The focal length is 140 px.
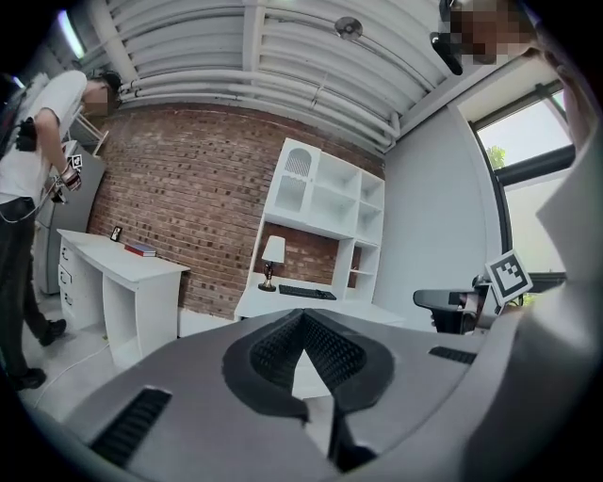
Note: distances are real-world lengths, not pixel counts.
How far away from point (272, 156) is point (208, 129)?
0.783 meters

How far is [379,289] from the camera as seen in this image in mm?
1420

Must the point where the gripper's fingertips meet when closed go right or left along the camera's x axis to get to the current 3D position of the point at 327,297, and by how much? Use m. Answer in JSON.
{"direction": "right", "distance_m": 0.184}

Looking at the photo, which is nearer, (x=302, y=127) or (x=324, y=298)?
(x=324, y=298)

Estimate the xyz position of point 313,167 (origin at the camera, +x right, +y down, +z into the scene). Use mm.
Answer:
(88, -563, 1016)

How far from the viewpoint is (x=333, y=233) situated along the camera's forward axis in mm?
1106

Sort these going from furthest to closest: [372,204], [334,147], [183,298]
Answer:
[334,147] → [372,204] → [183,298]

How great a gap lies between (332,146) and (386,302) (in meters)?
1.823

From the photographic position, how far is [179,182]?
40.13 inches

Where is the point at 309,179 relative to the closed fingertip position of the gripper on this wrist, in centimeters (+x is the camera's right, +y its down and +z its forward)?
(4.9, -50.5, 88.9)

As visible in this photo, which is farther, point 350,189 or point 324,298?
point 350,189

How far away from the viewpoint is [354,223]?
109.8 cm

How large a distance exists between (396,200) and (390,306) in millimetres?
1163

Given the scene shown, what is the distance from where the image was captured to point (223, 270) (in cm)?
109.3

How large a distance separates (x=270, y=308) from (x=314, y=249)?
757 millimetres

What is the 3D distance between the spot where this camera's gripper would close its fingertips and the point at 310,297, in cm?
94.3

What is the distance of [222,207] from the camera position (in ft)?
3.687

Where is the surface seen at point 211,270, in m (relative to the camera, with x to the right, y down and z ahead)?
(-0.754, 0.253, 1.065)

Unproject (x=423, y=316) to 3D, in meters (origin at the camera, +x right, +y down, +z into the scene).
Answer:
(1.009, 0.634, 0.883)

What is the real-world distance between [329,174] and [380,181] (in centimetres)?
50.3

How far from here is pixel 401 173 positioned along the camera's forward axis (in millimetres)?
1377

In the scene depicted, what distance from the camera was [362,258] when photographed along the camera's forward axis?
131.6 centimetres

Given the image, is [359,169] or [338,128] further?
[338,128]

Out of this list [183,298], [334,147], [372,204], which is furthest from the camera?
[334,147]

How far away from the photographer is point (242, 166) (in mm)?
1186

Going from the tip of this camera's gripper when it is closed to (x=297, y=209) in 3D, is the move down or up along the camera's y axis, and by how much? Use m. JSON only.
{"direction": "up", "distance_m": 0.272}

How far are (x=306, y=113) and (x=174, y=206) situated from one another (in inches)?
63.45
